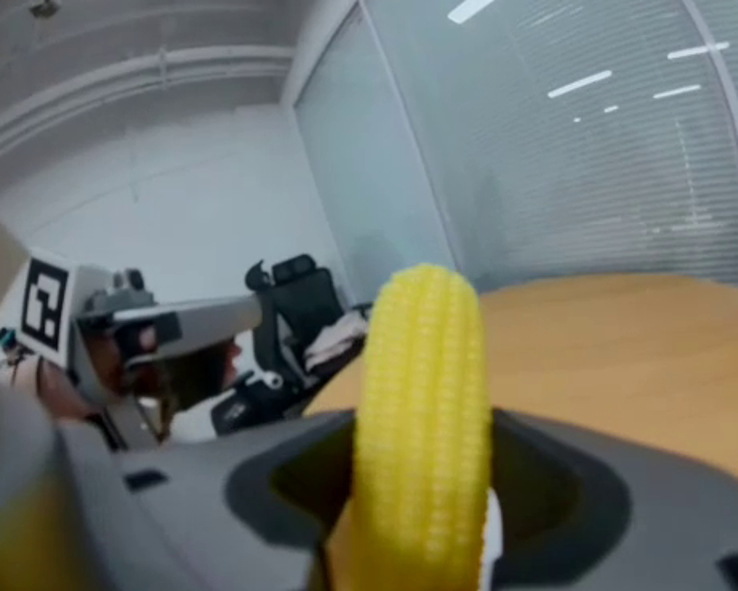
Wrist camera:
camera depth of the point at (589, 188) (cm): 49.2
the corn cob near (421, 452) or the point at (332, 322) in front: corn cob near (421, 452)
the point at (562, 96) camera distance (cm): 43.9
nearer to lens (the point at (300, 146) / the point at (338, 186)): point at (338, 186)
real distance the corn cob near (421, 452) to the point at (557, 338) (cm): 44.5
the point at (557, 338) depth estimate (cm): 37.0
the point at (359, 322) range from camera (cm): 174.9
